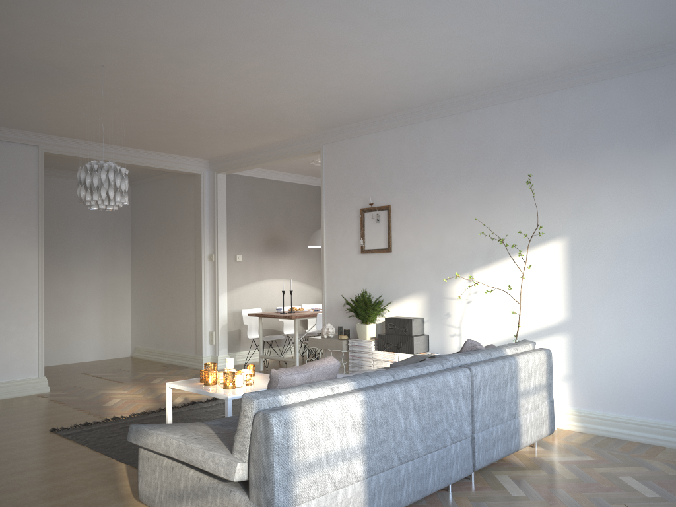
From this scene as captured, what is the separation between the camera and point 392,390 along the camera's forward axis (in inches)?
110

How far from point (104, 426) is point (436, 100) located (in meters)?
4.00

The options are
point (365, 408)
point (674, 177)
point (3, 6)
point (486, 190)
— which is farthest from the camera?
point (486, 190)

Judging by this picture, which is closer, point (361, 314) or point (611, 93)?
point (611, 93)

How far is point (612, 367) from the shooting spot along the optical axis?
171 inches

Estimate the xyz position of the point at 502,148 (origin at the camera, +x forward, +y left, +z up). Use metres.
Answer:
(4.98, -1.40, 0.98)

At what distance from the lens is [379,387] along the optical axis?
9.09 feet

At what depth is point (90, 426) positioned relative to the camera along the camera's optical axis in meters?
4.82

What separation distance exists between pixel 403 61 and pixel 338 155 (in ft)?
6.81

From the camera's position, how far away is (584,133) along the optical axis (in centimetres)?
451

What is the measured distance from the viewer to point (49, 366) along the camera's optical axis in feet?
26.9

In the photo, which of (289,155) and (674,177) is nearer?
(674,177)

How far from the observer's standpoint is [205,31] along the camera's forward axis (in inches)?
147

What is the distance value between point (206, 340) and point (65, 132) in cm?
312

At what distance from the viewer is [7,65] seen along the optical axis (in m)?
4.26

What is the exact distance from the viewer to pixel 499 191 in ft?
16.4

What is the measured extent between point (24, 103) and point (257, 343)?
445 cm

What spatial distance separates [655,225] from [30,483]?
4.45 meters

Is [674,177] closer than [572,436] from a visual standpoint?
Yes

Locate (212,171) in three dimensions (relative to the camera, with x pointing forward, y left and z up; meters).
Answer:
(7.91, 1.70, 1.24)

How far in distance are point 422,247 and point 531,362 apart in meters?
1.92

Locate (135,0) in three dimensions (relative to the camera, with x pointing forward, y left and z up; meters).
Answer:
(3.31, 1.14, 1.48)

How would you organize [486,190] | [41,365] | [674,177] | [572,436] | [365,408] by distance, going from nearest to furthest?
1. [365,408]
2. [674,177]
3. [572,436]
4. [486,190]
5. [41,365]
